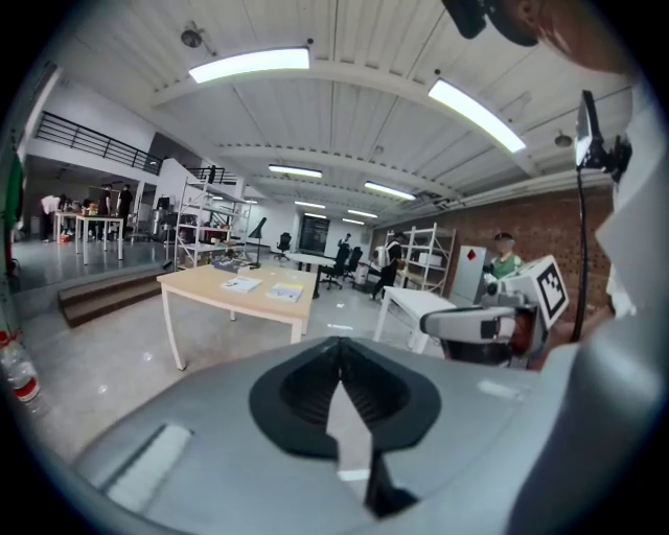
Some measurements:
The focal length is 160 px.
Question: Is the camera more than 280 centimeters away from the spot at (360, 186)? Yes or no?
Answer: yes

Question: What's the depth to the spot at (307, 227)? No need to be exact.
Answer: 591 centimeters

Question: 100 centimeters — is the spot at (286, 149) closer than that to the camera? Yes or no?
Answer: no

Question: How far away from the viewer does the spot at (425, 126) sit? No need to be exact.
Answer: 153 centimeters

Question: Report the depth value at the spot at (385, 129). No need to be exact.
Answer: 181 centimeters

